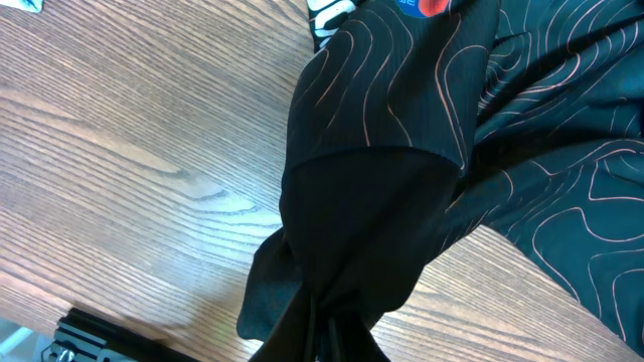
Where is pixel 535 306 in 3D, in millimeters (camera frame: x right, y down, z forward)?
(192, 112, 293)

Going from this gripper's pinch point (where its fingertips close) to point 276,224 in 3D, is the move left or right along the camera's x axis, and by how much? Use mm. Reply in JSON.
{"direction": "left", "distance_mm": 40}

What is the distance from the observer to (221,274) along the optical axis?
1.014 ft

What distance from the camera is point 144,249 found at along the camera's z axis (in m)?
0.31

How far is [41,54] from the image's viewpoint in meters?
0.25

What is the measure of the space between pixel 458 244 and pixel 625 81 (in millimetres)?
160

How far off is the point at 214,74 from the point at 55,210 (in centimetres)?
20.5

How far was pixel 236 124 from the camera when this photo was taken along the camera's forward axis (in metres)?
0.26

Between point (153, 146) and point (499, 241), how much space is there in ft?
0.98

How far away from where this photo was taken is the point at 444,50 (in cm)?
20.3

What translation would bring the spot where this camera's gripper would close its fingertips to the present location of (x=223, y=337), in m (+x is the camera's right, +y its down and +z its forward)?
(-0.102, 0.128, 0.242)

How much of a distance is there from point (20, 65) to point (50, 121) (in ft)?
0.15

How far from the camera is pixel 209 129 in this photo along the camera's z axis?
0.26 metres

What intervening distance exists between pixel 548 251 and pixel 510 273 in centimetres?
3.5

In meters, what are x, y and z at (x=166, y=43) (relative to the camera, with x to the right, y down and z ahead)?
(-0.115, -0.102, 0.239)

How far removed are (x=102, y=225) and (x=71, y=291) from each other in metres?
0.09

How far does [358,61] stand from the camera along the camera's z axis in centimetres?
21.0

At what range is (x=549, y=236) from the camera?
0.858 feet

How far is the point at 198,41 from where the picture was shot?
0.778 feet

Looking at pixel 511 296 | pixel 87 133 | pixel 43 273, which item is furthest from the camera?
pixel 43 273

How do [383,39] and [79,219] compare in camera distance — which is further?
[79,219]

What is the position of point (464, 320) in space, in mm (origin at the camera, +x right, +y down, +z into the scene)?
(133, 130, 305)

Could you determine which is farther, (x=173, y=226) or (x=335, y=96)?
(x=173, y=226)

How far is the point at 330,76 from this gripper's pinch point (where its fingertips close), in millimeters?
153

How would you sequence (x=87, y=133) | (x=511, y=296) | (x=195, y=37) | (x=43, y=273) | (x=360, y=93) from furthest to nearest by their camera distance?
(x=43, y=273) > (x=511, y=296) > (x=87, y=133) > (x=195, y=37) > (x=360, y=93)

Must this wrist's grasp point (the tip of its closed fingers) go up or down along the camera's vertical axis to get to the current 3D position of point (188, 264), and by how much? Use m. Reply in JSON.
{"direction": "down", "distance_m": 0.045}

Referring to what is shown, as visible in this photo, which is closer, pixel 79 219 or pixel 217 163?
pixel 217 163
